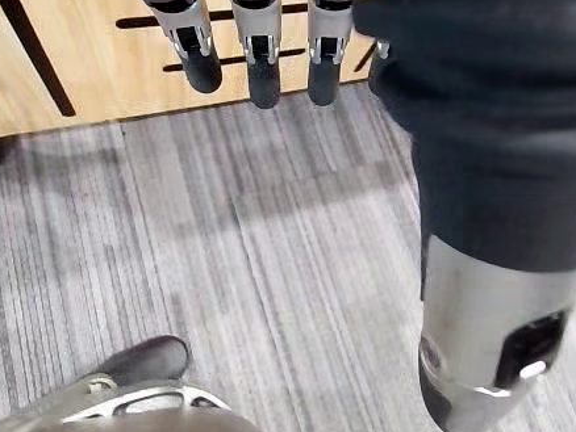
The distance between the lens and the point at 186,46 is 5.7 in.
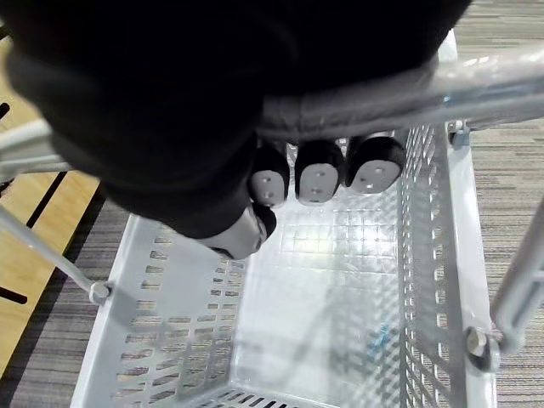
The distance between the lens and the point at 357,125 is 2.4 in.
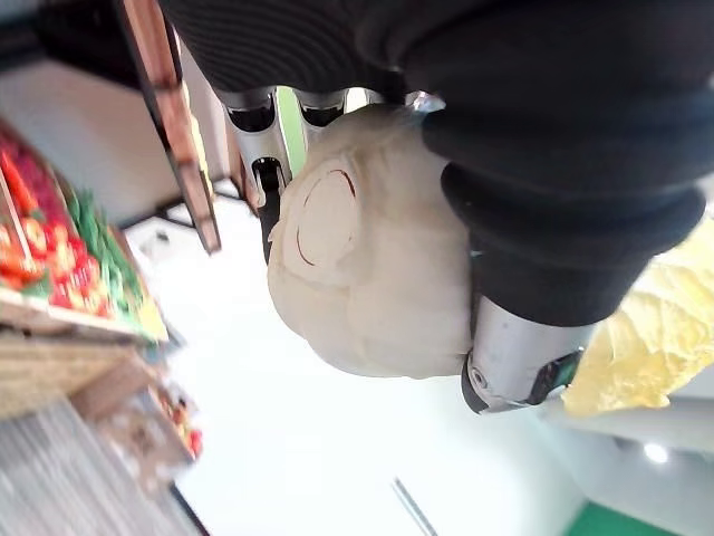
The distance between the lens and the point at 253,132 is 4.9 in.
